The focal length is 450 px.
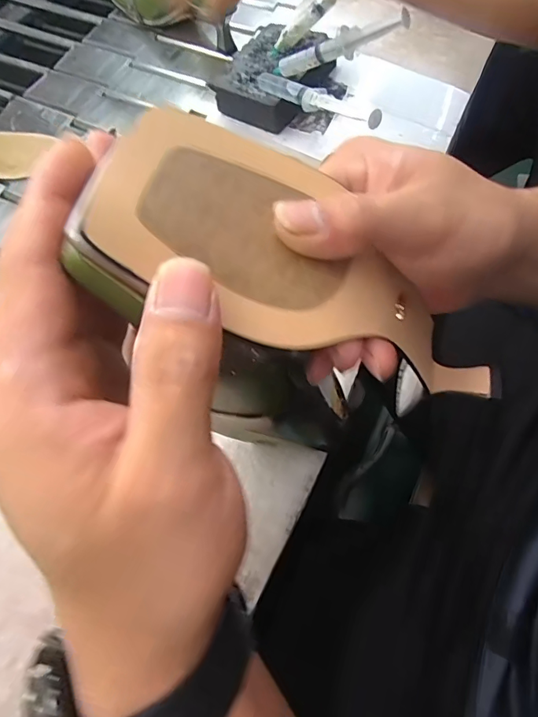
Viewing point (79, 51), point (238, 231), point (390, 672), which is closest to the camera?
point (238, 231)

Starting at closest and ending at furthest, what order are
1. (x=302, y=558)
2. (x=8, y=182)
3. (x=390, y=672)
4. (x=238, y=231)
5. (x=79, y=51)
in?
(x=238, y=231) < (x=390, y=672) < (x=302, y=558) < (x=8, y=182) < (x=79, y=51)

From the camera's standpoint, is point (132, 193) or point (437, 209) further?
point (437, 209)

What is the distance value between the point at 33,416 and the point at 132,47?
696 millimetres

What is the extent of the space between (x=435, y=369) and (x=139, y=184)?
190 mm

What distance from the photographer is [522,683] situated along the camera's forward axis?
1.071 ft

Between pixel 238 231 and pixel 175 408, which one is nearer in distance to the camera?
pixel 175 408

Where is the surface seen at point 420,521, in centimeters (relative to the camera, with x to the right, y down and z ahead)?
(17.4, 18.1, 50.5)

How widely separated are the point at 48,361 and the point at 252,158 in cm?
10.0

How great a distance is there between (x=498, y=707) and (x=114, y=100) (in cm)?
74.3

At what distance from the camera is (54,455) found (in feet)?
0.397

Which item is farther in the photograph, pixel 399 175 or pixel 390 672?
pixel 390 672

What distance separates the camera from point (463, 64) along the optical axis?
1.558ft

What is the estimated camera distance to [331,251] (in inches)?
6.49

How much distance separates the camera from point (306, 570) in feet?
1.579

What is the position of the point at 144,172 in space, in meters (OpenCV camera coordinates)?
(-0.039, -0.060, 0.143)

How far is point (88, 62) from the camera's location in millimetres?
619

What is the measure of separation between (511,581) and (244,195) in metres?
0.356

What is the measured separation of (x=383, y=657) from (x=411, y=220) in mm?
430

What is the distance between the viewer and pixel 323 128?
0.451 m

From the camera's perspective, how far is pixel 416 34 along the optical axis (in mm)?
485

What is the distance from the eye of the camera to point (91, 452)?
125mm

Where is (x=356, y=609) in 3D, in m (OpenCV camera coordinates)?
(0.090, 0.247, 0.462)
